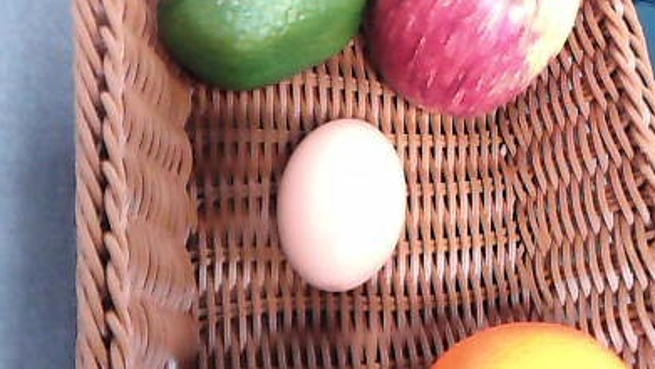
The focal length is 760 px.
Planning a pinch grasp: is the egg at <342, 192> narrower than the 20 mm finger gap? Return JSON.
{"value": false}
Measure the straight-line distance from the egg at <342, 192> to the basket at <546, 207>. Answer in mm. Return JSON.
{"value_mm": 94}
